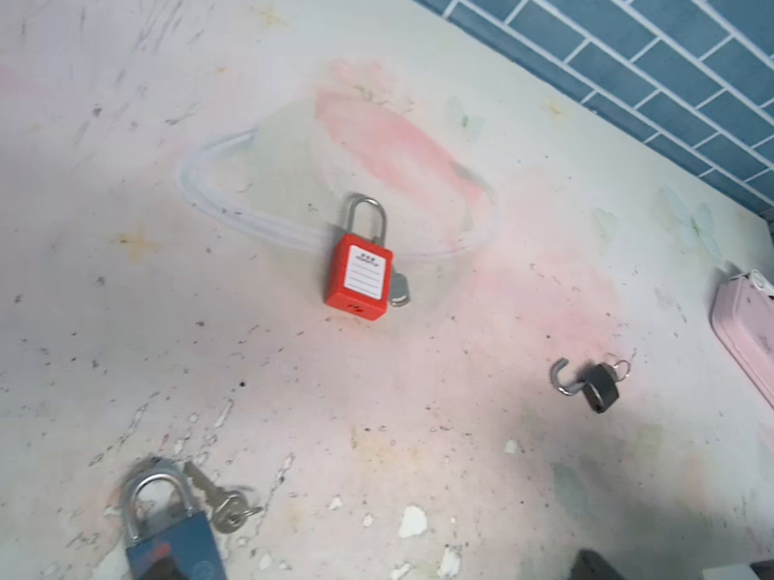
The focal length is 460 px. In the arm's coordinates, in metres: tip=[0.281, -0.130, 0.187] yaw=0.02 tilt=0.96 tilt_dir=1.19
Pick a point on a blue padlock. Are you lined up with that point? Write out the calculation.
Blue padlock: at (175, 546)
Where the gripper would land, going straight down: (203, 542)
Error right in the image ≈ -0.012 m
Error up in the image ≈ -0.002 m
Image right, in the arm's axes = (cos(yaw), sin(yaw)) = (cos(0.02), sin(0.02)) = (1.000, 0.020)
Image up, in the arm's axes = (-sin(yaw), cos(yaw)) = (-0.020, 1.000)
Move = error right × image right + error up × image up = -0.012 × (1.000, 0.020) + (-0.002) × (-0.020, 1.000) = (-0.012, -0.002) m
Target = tip + move = (0.281, -0.130) + (-0.012, -0.002) = (0.269, -0.132) m
Distance to move = √((-0.012)² + (-0.002)²) = 0.012 m
Lined up (within 0.02 m)? 0.012 < 0.02, so yes
